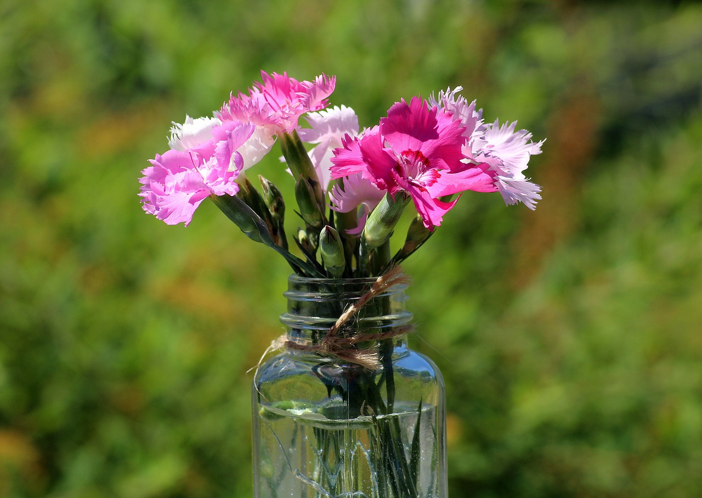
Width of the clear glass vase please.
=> The width of the clear glass vase is 0.06 m.
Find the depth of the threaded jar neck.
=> By my estimate, the threaded jar neck is 0.31 m from the camera.
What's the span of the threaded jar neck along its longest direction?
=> The physical length of the threaded jar neck comes to roughly 0.04 m.
